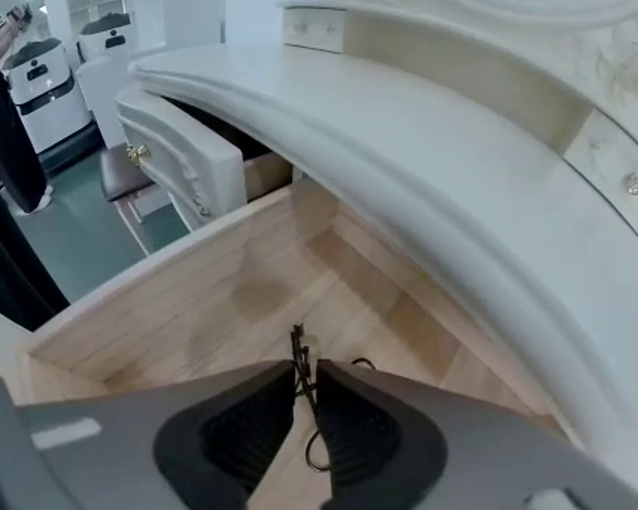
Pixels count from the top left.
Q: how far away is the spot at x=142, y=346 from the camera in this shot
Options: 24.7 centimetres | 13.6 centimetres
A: 13.6 centimetres
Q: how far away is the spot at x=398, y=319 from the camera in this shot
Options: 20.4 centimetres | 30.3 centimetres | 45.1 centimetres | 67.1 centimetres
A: 20.4 centimetres
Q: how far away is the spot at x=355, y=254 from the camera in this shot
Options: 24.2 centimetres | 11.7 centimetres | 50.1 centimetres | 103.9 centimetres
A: 24.2 centimetres
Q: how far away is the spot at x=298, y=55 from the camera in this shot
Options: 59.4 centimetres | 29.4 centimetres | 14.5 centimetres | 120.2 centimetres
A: 29.4 centimetres
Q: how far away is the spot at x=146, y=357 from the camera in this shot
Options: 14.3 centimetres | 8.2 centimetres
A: 14.3 centimetres
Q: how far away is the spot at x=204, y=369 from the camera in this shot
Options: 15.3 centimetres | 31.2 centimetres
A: 15.3 centimetres
